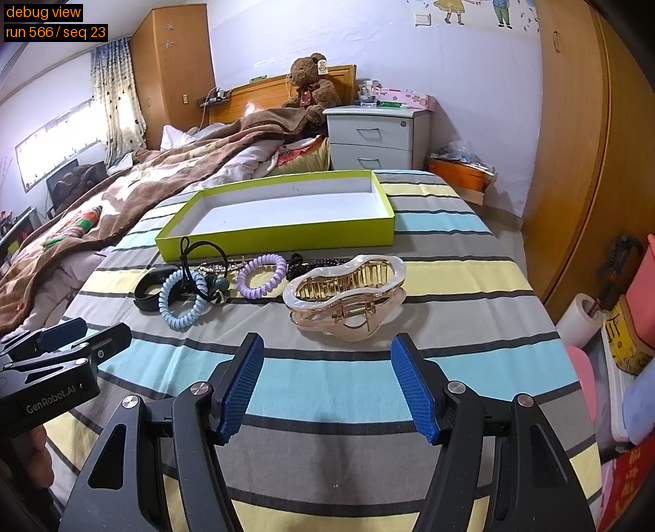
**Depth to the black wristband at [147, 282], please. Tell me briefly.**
Approximately 9.1 inches.

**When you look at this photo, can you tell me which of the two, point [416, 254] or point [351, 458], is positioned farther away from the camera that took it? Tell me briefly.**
point [416, 254]

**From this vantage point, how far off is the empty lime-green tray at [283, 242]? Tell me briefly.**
I'd estimate 9.8 inches.

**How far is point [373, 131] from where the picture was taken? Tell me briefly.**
Somewhere near 35.2 inches.

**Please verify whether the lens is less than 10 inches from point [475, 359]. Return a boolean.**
True

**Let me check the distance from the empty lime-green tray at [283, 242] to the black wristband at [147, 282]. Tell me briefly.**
6.4 inches or so.

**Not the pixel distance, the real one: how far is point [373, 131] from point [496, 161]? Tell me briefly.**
I'd say 28.6 inches.

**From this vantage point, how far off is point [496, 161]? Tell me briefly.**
The camera is 40.0 inches from point [496, 161].

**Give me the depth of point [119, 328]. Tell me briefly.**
4.9 inches from the camera.

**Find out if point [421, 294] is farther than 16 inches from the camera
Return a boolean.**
False

